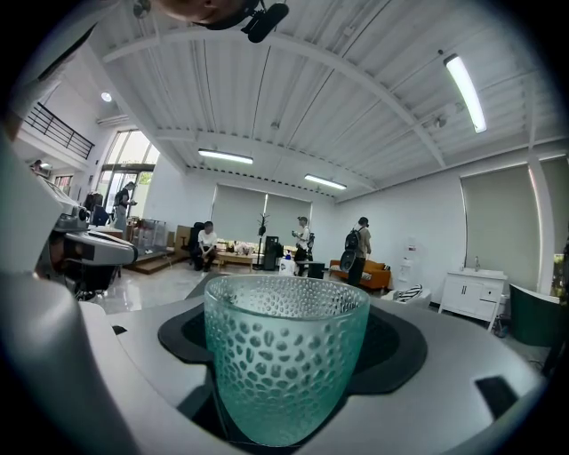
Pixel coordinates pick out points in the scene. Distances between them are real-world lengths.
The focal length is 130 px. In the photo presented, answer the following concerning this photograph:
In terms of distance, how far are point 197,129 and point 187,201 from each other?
8.225ft

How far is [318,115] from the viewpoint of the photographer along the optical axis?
1.637 meters

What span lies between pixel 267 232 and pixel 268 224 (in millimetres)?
285

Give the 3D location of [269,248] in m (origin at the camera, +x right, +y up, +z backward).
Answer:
(-0.487, -0.595, -4.037)

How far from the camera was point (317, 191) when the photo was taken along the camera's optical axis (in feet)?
15.512

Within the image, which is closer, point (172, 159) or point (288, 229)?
point (172, 159)

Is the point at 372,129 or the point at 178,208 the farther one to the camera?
the point at 178,208

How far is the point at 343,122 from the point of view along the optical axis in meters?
1.659

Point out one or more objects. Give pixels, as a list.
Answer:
- cup (285, 355)

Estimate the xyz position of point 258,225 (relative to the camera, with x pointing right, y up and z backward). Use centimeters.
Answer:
(-94.2, 12.4, -452.0)

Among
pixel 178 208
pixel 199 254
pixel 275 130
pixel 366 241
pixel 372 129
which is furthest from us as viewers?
pixel 178 208

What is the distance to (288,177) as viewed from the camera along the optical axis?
394.6 centimetres

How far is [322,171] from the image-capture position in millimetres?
3276

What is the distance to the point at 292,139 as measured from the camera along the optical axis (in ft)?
7.435

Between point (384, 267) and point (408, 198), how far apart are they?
1769mm

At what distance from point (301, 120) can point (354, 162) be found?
5.093 feet

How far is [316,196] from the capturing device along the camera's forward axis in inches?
195.44

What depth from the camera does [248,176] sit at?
4.192m
